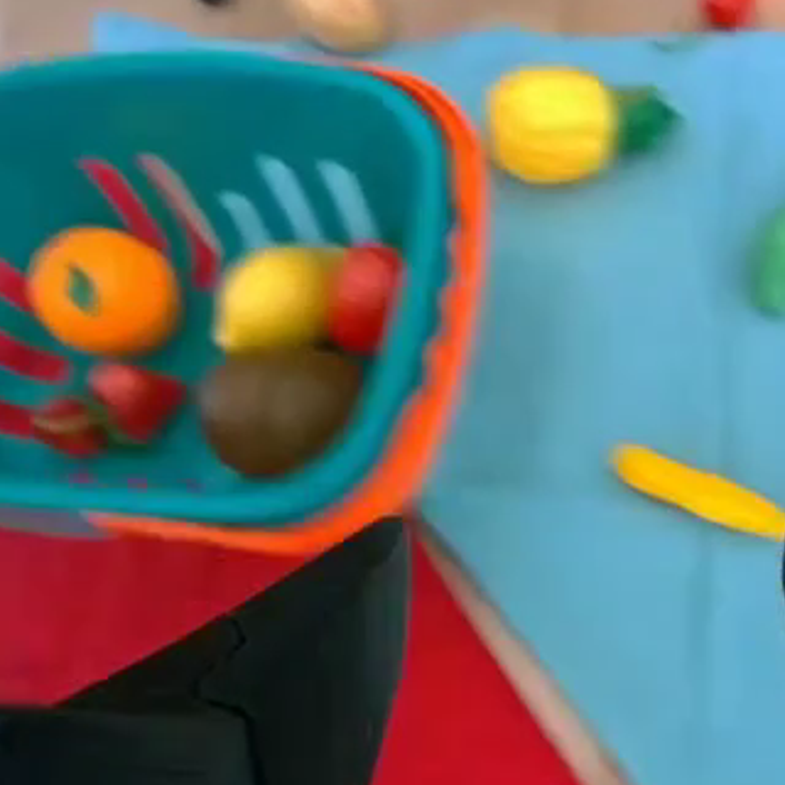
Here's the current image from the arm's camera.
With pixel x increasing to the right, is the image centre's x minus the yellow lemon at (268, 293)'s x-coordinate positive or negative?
positive
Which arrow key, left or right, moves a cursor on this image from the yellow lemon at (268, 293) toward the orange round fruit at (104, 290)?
left
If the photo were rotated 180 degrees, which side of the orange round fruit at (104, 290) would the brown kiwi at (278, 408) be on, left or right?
left
